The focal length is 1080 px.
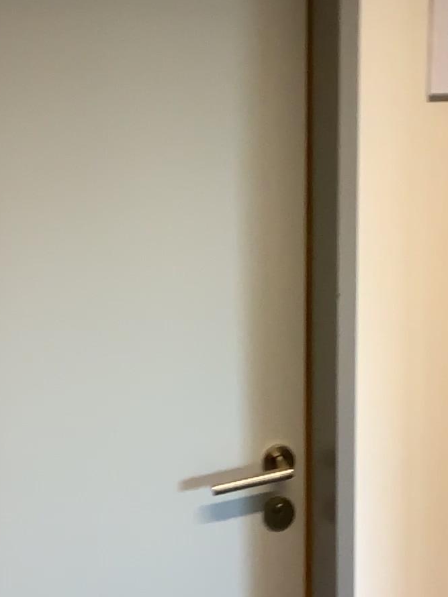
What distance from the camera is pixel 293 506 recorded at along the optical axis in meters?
1.71

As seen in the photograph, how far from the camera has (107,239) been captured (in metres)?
1.56

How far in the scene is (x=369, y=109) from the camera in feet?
4.82

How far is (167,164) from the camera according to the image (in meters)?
1.55

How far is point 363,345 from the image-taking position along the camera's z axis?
154cm

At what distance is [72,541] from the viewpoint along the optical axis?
1.65 meters

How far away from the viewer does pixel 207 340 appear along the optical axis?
1629mm

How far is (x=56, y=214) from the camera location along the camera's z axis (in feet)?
5.04

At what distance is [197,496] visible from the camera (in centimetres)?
168
